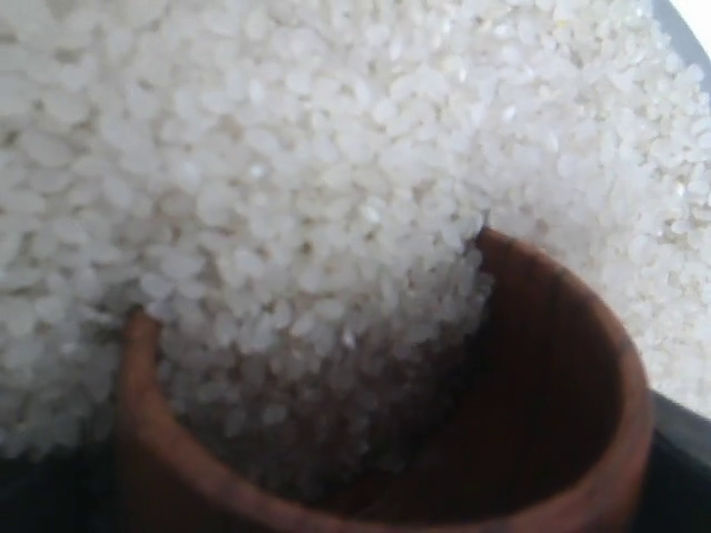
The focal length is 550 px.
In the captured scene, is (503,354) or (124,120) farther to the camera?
(503,354)

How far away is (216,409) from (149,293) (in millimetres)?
22

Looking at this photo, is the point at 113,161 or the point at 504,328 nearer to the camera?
the point at 113,161

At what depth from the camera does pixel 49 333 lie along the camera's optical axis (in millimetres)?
80

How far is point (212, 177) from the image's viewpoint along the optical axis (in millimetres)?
88

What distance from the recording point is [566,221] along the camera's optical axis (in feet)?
0.37

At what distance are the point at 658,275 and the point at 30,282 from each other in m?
0.12

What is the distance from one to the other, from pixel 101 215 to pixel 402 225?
0.05 meters

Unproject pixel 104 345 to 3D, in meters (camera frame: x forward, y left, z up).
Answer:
(0.082, 0.037, -0.015)

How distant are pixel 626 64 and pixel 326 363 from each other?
0.09m

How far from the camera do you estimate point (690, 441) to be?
74 millimetres

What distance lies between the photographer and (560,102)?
0.374 ft

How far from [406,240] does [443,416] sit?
3.7 cm

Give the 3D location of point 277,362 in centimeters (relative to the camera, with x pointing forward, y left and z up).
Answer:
(9.3, 1.3, -2.0)

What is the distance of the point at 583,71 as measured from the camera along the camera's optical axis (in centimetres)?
11.7

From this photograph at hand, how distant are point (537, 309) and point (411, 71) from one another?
0.05 meters

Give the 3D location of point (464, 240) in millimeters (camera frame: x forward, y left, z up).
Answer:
(106, -21, 1)

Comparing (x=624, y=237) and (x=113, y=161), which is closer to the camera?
(x=113, y=161)

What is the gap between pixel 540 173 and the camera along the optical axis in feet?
0.36

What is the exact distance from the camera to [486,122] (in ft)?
0.35

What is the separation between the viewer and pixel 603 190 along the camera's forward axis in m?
0.12
